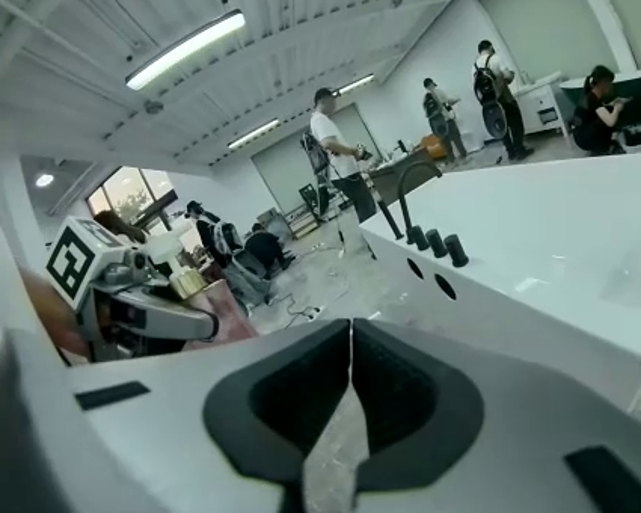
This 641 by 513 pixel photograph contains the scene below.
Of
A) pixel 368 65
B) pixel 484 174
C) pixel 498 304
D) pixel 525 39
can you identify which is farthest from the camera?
pixel 368 65

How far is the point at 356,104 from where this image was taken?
4334mm

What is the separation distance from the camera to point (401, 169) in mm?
2037

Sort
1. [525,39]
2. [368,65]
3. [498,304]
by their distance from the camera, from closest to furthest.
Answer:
1. [498,304]
2. [525,39]
3. [368,65]

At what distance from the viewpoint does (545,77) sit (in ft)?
4.925

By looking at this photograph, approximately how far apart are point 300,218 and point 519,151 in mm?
4503

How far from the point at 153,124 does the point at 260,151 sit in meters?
2.432

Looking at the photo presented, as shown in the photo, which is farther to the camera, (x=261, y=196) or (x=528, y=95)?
(x=261, y=196)

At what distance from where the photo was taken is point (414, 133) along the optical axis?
4.708 meters

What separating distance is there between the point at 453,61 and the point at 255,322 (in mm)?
5261

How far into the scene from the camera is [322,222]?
5410mm

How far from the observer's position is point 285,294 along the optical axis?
2.878 meters

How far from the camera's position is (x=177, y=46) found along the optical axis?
1.269 metres

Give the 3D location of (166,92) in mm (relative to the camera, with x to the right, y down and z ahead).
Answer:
(-2001, -1882, 2141)

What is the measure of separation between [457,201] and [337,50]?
153.12 inches

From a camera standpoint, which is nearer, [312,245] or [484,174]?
[484,174]

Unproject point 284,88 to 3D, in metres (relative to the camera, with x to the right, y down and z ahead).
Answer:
(-0.801, -3.150, 3.630)

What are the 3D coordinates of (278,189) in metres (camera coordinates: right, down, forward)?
(-0.977, -1.481, 4.982)

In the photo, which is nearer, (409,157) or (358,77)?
(409,157)

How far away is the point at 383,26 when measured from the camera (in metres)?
2.552

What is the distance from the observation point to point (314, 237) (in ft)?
15.262

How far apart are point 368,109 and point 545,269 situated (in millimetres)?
5202

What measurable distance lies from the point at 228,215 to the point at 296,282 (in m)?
2.903
